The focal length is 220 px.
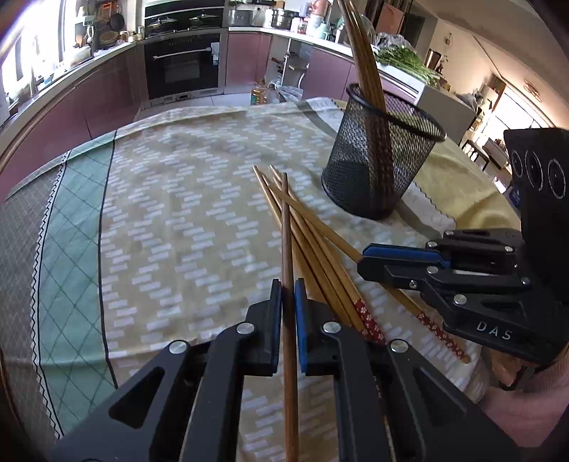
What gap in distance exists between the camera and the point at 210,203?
17.1cm

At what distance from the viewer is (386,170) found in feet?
0.487

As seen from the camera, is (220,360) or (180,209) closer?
(220,360)

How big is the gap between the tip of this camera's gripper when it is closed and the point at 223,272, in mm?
43

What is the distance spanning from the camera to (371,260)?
130mm

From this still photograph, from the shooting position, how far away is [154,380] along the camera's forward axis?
5.0 centimetres

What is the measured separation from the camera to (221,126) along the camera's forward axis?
238 millimetres

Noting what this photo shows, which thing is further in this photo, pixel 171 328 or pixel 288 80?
pixel 288 80

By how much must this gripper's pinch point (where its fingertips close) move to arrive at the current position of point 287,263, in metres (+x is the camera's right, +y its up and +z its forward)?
(0.001, 0.014, 0.004)

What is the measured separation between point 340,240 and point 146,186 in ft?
0.577

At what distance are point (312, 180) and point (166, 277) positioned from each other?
0.152 meters

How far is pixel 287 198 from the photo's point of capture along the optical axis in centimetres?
17.8

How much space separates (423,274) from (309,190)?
12.4cm

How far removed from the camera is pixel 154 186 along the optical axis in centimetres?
17.2

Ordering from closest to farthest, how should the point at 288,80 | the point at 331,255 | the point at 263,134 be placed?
1. the point at 331,255
2. the point at 263,134
3. the point at 288,80

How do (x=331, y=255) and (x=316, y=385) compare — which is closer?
(x=316, y=385)

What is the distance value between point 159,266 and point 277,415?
0.401 ft

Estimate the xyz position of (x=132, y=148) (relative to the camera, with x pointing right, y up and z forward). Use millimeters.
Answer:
(-180, 96, 198)

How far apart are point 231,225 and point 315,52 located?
137.6 cm

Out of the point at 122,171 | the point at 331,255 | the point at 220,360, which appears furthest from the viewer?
the point at 122,171

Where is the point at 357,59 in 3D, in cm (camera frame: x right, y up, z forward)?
(6.0, 14.3, 13.5)

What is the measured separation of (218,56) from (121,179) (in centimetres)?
221.7

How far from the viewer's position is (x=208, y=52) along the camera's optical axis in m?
1.489

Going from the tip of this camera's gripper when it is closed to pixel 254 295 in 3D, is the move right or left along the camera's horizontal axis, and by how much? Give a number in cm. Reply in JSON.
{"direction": "left", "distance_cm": 2.0}

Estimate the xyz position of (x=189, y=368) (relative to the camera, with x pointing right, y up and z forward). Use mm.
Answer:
(-34, -49, 61)

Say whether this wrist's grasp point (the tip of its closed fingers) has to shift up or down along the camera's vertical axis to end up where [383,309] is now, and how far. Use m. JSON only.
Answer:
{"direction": "down", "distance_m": 0.023}

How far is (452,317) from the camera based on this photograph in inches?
2.89
